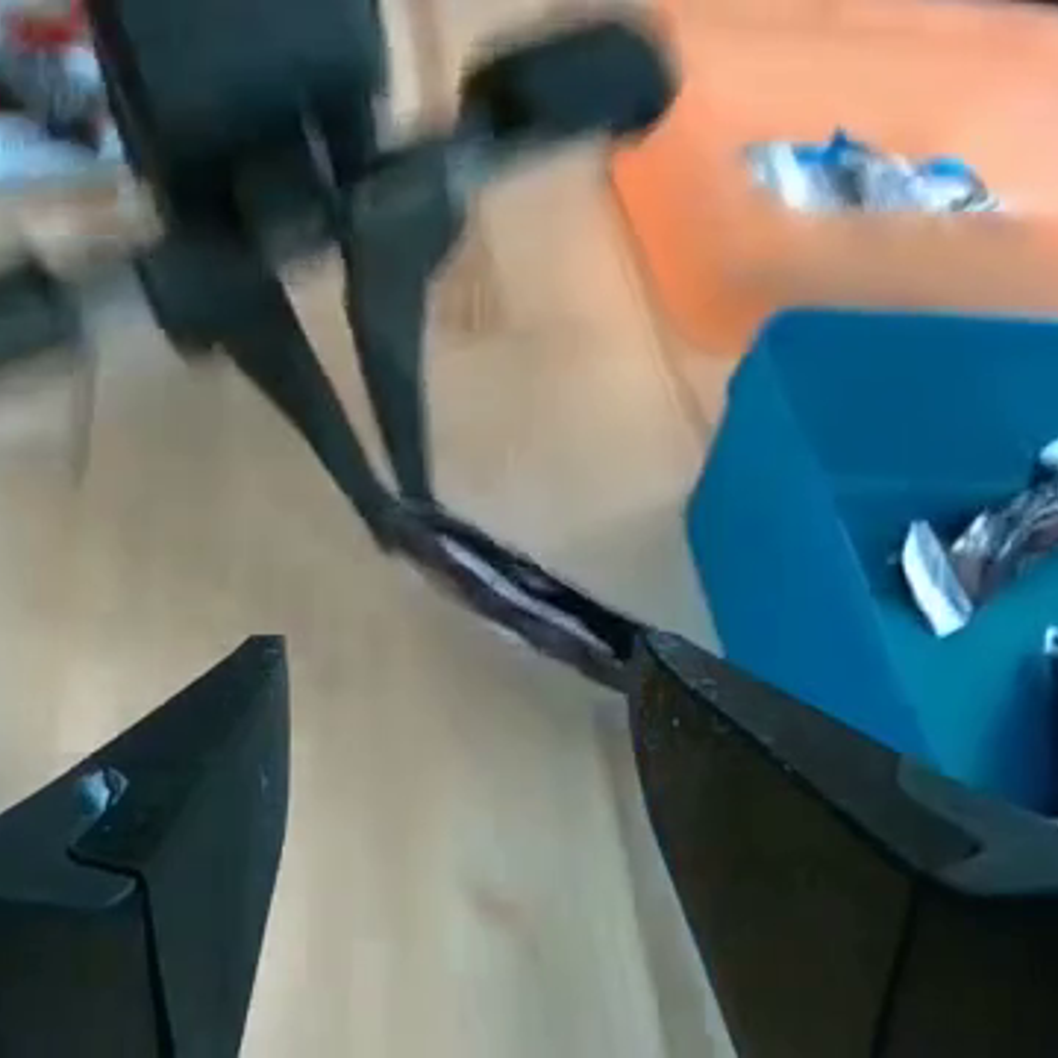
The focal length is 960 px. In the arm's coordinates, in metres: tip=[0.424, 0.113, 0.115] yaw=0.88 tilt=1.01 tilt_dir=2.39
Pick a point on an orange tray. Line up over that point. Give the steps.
Orange tray: pixel (997, 86)
Spot straight below the gripper: (387, 945)
Gap right in the picture: about 0.244 m
Gap up in the picture: about 0.322 m
Picture right, in the arm's axes = (cos(yaw), sin(yaw)) = (cos(0.88), sin(0.88)) = (0.637, 0.771)
Picture up, in the arm's axes = (-sin(yaw), cos(yaw)) = (-0.771, 0.637)
Move = gap right * picture right + gap up * picture up = 0.244 * (0.637, 0.771) + 0.322 * (-0.771, 0.637) = (-0.093, 0.393) m
Target = tip + move = (0.424, 0.113) + (-0.093, 0.393) = (0.331, 0.506) m
Distance to move = sqrt((-0.093)^2 + 0.393^2) = 0.404 m
Lined up to begin with (within 0.02 m)? 0.404 >= 0.02, so no
